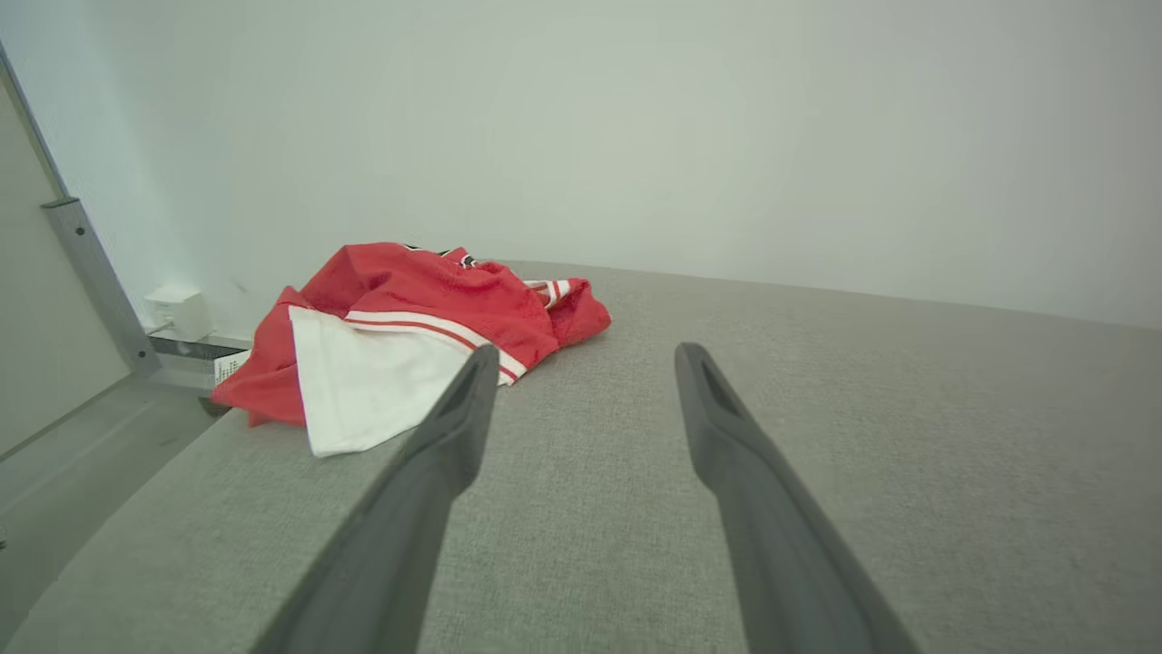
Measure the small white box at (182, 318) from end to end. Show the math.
Physical span ≈ 11.0 cm
Opposite edges: (170, 286), (190, 340)
Apparent span = √((190 − 170)² + (340 − 286)²) = 58 px
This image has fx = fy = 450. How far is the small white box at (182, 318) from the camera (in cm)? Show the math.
Depth = focal length × physical span ÷ apparent span = 450 × 11.0 ÷ 58 = 85.3 cm
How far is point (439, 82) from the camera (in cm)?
58.6
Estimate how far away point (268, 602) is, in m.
0.190
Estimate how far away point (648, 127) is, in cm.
57.3
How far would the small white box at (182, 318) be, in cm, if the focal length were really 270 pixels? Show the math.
Depth = focal length × physical span ÷ apparent span = 270 × 11.0 ÷ 58 = 51.2 cm
